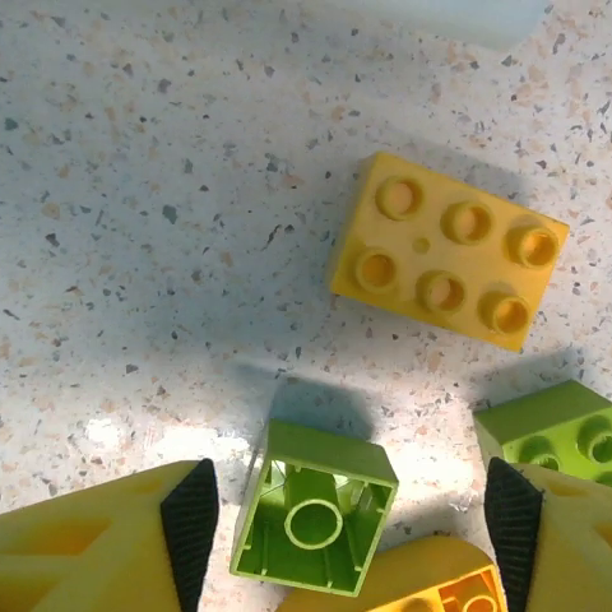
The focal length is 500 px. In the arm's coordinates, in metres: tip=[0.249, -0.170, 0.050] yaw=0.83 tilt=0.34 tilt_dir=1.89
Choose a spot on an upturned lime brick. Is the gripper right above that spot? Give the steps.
Upturned lime brick: pixel (316, 523)
Spot straight below the gripper: (327, 406)
Error right in the image ≈ -0.005 m
Error up in the image ≈ -0.025 m
Image right, in the arm's axes = (cos(yaw), sin(yaw)) = (cos(0.83), sin(0.83)) = (0.675, 0.738)
Image up, in the arm's axes = (-sin(yaw), cos(yaw)) = (-0.738, 0.675)
Move = error right × image right + error up × image up = -0.005 × (0.675, 0.738) + (-0.025) × (-0.738, 0.675) = (0.015, -0.021) m
Goal = tip + move = (0.249, -0.170) + (0.015, -0.021) = (0.264, -0.191) m
Length of the move = √(0.015² + (-0.021)²) = 0.026 m
Lined up (within 0.02 m)? 0.026 ≥ 0.02, so no
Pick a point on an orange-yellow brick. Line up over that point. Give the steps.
Orange-yellow brick: pixel (412, 584)
Spot straight below the gripper: (327, 406)
Error right in the image ≈ 0.020 m
Error up in the image ≈ -0.044 m
Image right, in the arm's axes = (cos(yaw), sin(yaw)) = (cos(0.83), sin(0.83)) = (0.675, 0.738)
Image up, in the arm's axes = (-sin(yaw), cos(yaw)) = (-0.738, 0.675)
Move = error right × image right + error up × image up = 0.020 × (0.675, 0.738) + (-0.044) × (-0.738, 0.675) = (0.046, -0.015) m
Goal = tip + move = (0.249, -0.170) + (0.046, -0.015) = (0.295, -0.185) m
Length of the move = √(0.046² + (-0.015)²) = 0.048 m
Lined up before moving (within 0.02 m)? 0.048 ≥ 0.02, so no
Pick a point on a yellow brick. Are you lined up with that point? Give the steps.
Yellow brick: pixel (449, 249)
Spot straight below the gripper: (327, 406)
Error right in the image ≈ 0.025 m
Error up in the image ≈ 0.043 m
Image right, in the arm's axes = (cos(yaw), sin(yaw)) = (cos(0.83), sin(0.83)) = (0.675, 0.738)
Image up, in the arm's axes = (-sin(yaw), cos(yaw)) = (-0.738, 0.675)
Move = error right × image right + error up × image up = 0.025 × (0.675, 0.738) + 0.043 × (-0.738, 0.675) = (-0.015, 0.047) m
Goal = tip + move = (0.249, -0.170) + (-0.015, 0.047) = (0.234, -0.123) m
Length of the move = √((-0.015)² + 0.047²) = 0.049 m
Lined up (within 0.02 m)? 0.049 ≥ 0.02, so no
